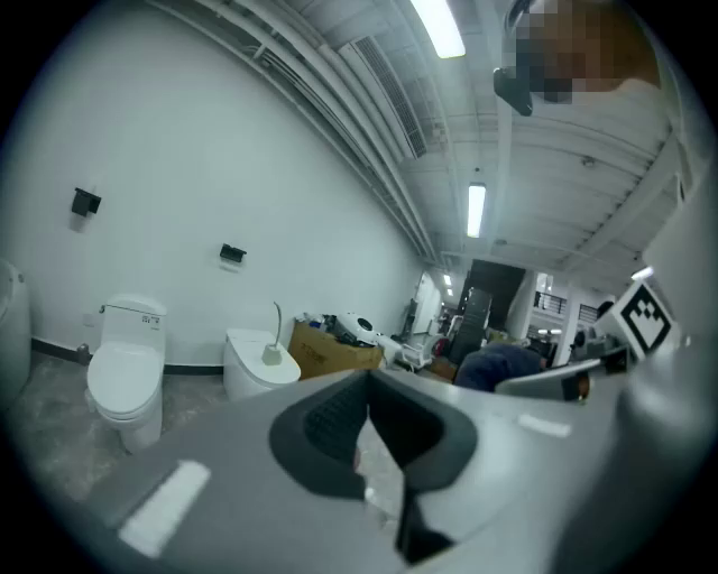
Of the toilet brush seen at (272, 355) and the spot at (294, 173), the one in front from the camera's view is the toilet brush seen at (272, 355).
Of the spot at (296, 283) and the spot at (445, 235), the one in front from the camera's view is the spot at (296, 283).
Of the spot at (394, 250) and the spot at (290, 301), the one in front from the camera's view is the spot at (290, 301).
